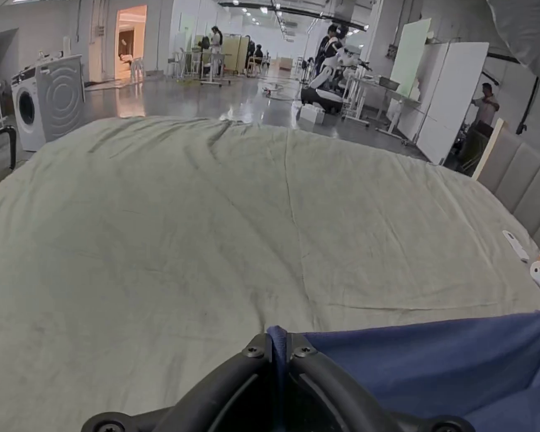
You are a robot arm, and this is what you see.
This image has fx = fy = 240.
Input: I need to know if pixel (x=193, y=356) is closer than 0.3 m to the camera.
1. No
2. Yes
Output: 2.
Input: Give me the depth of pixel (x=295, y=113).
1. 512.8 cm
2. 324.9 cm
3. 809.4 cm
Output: 2.
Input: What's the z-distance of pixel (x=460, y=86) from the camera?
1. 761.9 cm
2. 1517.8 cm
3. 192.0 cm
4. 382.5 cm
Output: 3.
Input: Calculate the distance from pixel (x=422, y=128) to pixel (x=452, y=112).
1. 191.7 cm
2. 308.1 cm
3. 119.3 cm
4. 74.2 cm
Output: 4.
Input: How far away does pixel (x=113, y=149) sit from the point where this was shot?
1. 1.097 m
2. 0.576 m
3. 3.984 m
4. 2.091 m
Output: 2.
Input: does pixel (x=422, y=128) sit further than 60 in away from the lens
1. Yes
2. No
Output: 1.
